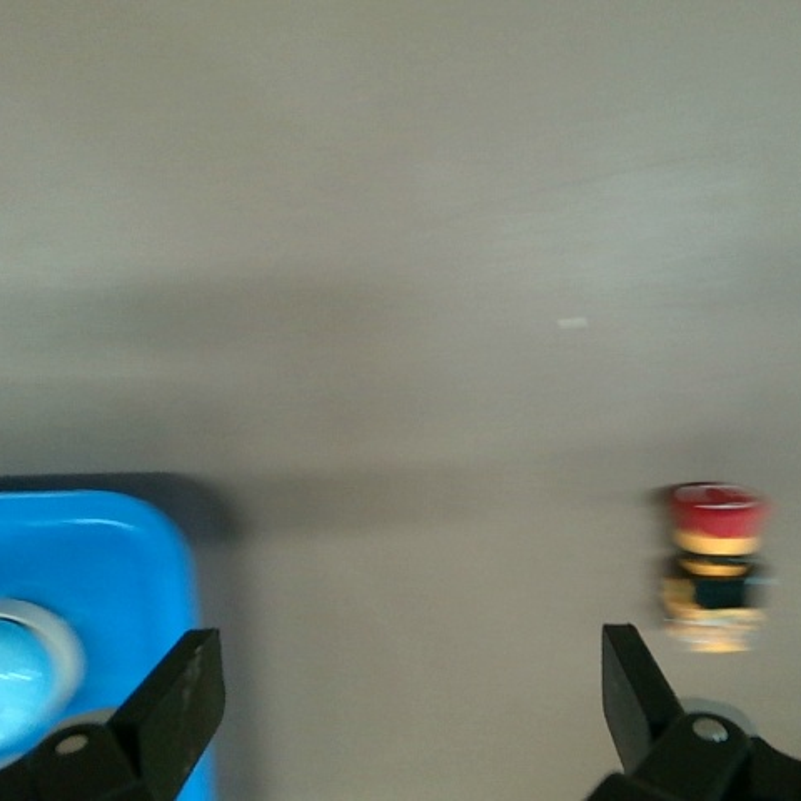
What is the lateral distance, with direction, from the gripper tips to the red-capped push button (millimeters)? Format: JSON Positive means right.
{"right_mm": 135}

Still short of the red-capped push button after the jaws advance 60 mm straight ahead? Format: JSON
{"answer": true}

